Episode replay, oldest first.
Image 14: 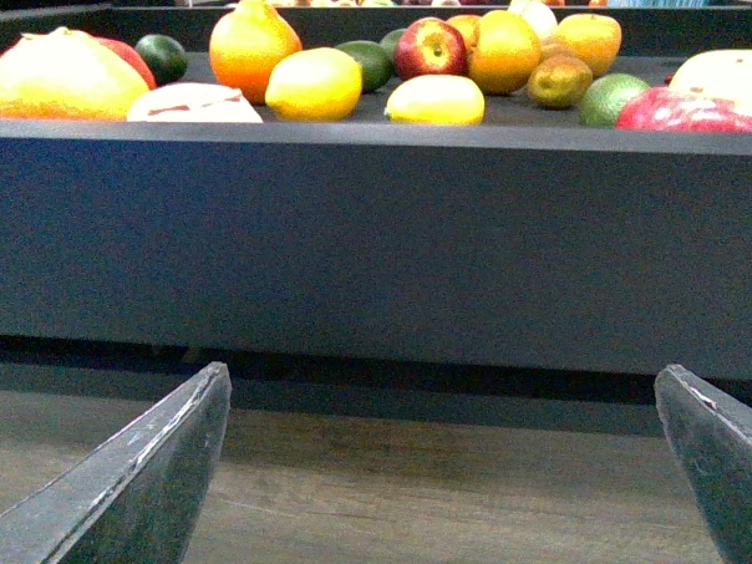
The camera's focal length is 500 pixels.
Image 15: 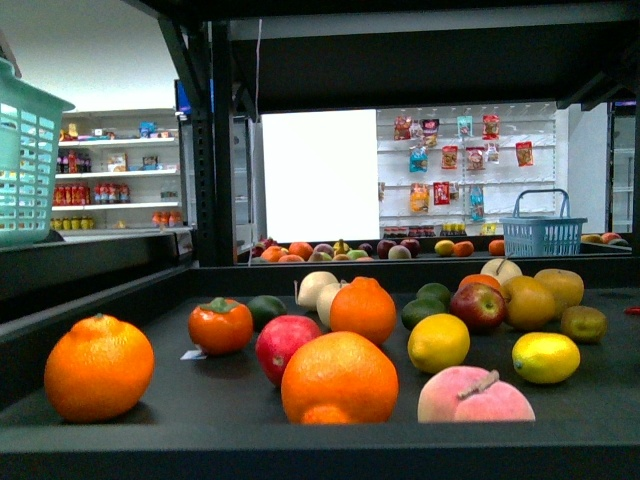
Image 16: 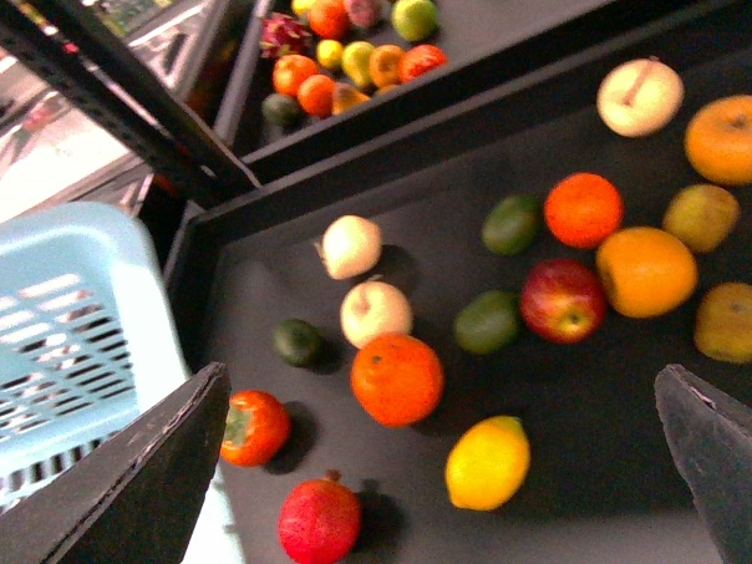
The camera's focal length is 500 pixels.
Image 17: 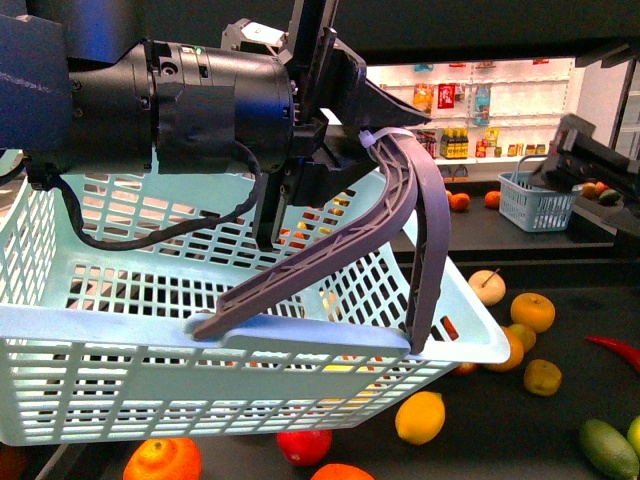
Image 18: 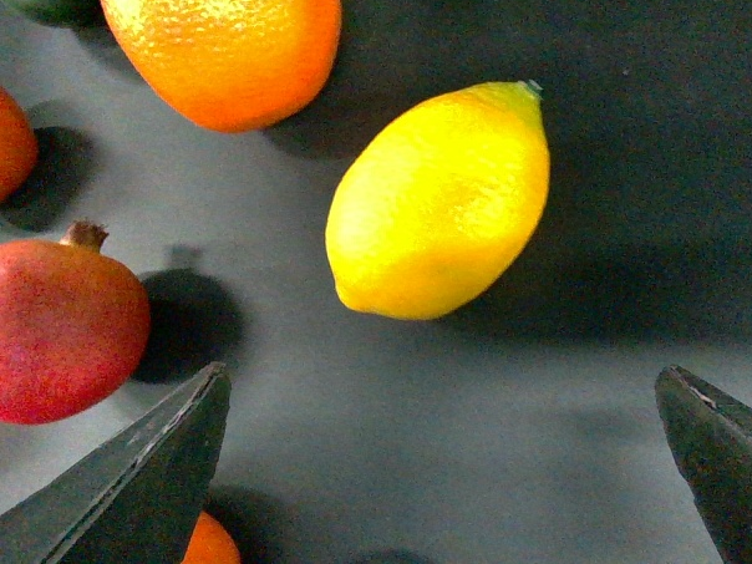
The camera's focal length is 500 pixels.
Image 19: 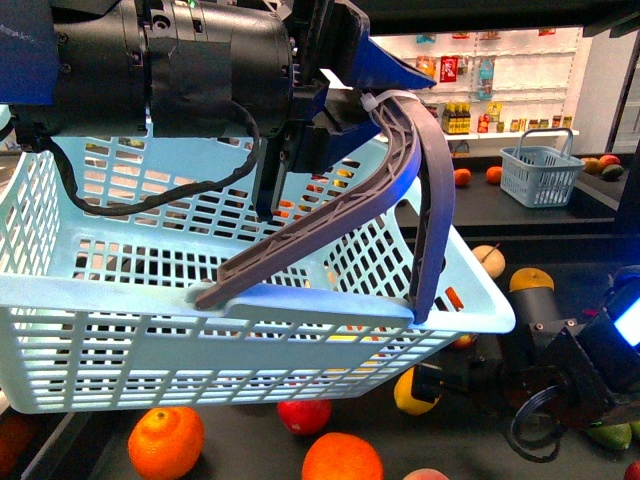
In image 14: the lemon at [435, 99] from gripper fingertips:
0.345 m
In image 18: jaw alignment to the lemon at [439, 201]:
right: 0.003 m; up: 0.016 m
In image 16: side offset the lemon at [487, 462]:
right: 0.069 m
